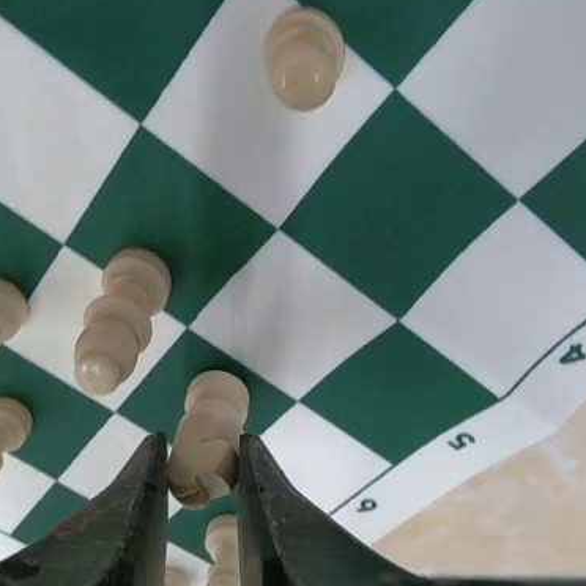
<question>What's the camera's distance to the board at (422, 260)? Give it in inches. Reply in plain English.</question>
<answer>The camera sees the board at (422, 260) at a depth of 6 inches.</answer>
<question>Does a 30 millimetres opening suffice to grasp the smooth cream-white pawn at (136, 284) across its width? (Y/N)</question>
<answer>Y</answer>
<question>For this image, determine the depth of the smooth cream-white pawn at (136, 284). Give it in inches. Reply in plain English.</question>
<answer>From the viewpoint of this photo, the smooth cream-white pawn at (136, 284) is 6 inches away.</answer>
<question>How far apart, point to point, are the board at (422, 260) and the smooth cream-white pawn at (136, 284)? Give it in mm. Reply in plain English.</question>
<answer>The direct distance between the board at (422, 260) and the smooth cream-white pawn at (136, 284) works out to 67 millimetres.</answer>
